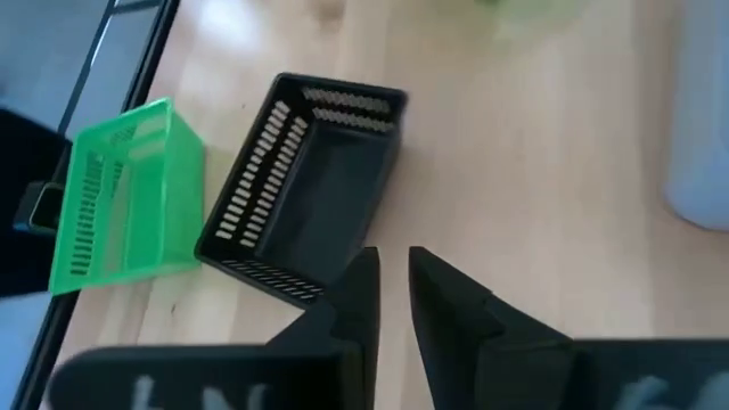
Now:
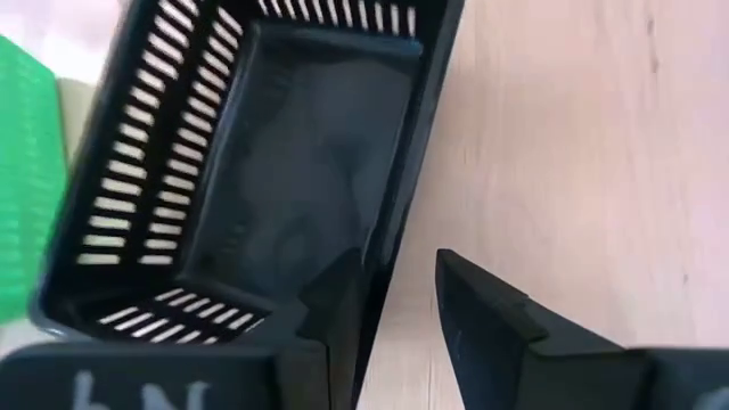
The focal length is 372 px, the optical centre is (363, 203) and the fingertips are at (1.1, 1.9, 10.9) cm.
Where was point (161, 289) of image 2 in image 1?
[248, 258]
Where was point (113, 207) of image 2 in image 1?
[234, 210]
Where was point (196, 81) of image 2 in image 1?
[279, 153]
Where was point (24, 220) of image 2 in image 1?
[184, 215]
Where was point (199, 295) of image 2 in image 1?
[266, 264]
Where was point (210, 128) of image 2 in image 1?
[283, 176]
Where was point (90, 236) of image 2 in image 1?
[223, 222]
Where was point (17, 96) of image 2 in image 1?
[188, 154]
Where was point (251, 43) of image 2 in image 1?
[310, 134]
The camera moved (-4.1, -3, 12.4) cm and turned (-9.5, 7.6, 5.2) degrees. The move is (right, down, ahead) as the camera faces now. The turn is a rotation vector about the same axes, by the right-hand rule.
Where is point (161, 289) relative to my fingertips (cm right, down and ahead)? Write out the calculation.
Match in image 1: (248, 258)
Lens distortion: small
Corrected for the turn = (248, 258) rotated by (9.5, -7.6, -5.2) degrees = (196, 210)
Shift in y = 210 - 289 = -79 px
Pixels from centre = 210 - 203 = 7 px
Depth = (focal length * move down - pixels from centre * move ahead) / shift = (372 * (-3) - 7 * 12.4) / (-79) = (-1116 - 86.8) / (-79) = -1202.8 / (-79) = 15.2 cm
Right of the camera = (x - centre x) * depth / focal length = (161 - 363) * 15.2 / 372 = -8.3 cm
Down from the camera = (y - centre y) * depth / focal length = (289 - 203) * 15.2 / 372 = 3.5 cm
From the fingertips = (right, down, depth) - fingertips = (-8.3, 3.5, 15.2) - (1.1, 1.9, 10.9) = (-9.4, 1.6, 4.3) cm
Between the fingers? no
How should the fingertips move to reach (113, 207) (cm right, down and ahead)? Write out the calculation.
Match in image 1: (234, 210)
Lens distortion: small
Corrected for the turn = (234, 210) rotated by (9.5, -7.6, -5.2) degrees = (173, 161)
Shift in x = 173 - 113 = 60 px
Pixels from centre = 173 - 363 = -190 px
Depth = (focal length * move right - pixels from centre * move ahead) / shift = (372 * (-4.1) - (-190) * 12.4) / 60 = (-1525.2 - (-2356)) / 60 = 830.8 / 60 = 13.8 cm
Right of the camera = (x - centre x) * depth / focal length = (113 - 363) * 13.8 / 372 = -9.3 cm
Down from the camera = (y - centre y) * depth / focal length = (207 - 203) * 13.8 / 372 = 0.1 cm
From the fingertips = (right, down, depth) - fingertips = (-9.3, 0.1, 13.8) - (1.1, 1.9, 10.9) = (-10.4, -1.8, 2.9) cm
Between the fingers? no
